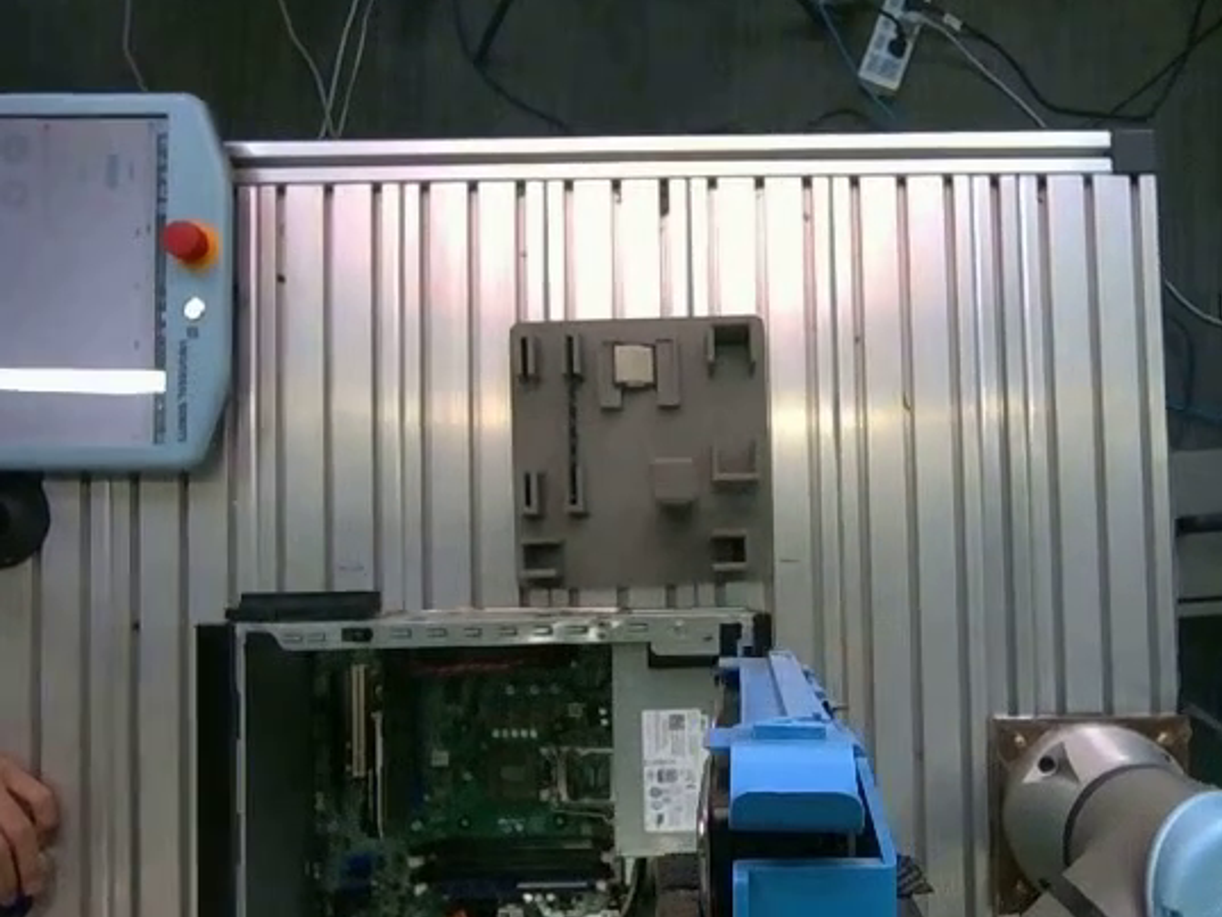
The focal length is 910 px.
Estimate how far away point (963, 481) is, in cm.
75.1
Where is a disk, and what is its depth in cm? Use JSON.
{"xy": [797, 845], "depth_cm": 12.3}
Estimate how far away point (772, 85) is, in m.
1.61
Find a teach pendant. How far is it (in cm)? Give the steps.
Location: (103, 274)
Edges: (118, 94), (118, 472)
Size in pixels = 472 - 94 = 378 px
Physical size ~ 30.1 cm
Depth = focal length * physical size / size in pixels = 910 * 30.1 / 378 = 72.5 cm
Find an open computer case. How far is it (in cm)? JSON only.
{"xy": [299, 676], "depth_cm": 69.0}
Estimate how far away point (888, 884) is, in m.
0.12
